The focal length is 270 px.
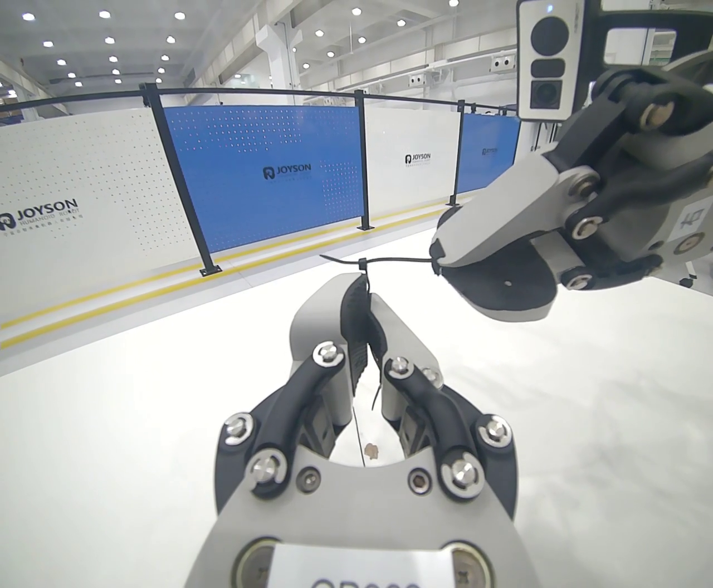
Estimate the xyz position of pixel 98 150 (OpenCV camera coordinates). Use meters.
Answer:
(-1.445, -0.784, 1.348)

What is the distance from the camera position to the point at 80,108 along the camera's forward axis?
136.5 centimetres

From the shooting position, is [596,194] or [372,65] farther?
[372,65]

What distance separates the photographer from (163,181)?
158.7 cm

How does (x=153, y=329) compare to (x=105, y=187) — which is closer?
(x=153, y=329)

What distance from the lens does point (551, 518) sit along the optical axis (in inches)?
6.43

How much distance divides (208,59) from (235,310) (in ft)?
19.765

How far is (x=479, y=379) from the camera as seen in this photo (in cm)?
27.4

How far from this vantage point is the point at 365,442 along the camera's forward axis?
219 millimetres

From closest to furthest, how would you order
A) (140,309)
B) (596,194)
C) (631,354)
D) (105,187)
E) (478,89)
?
(596,194) → (631,354) → (105,187) → (140,309) → (478,89)

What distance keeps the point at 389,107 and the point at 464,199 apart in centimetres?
166.2

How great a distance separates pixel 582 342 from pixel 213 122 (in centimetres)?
216.0

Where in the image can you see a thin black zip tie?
[391,259]

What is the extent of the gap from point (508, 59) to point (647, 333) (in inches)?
232.93

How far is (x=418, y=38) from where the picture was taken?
440.4cm

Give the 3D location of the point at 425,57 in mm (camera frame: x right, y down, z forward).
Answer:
(1114, -4203, 4526)

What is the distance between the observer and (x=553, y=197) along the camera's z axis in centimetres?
8.0

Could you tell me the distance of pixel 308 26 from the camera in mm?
3873
